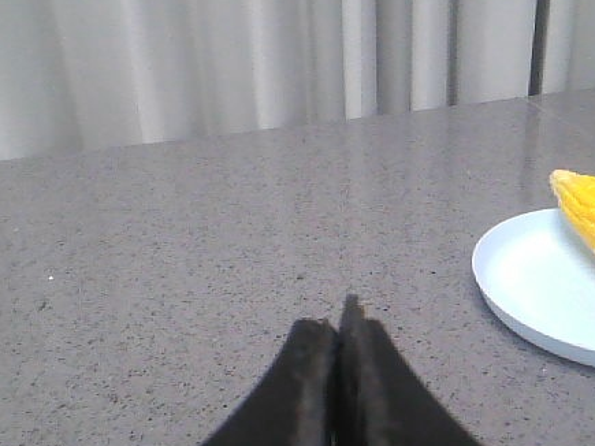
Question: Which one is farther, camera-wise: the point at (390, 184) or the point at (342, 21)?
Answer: point at (342, 21)

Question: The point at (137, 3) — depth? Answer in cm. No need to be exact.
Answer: 71

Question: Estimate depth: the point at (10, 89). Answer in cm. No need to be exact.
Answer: 73

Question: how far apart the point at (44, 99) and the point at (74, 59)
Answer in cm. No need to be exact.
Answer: 5

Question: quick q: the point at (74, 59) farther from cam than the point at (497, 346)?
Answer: yes

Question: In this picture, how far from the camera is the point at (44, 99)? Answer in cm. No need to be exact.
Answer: 76

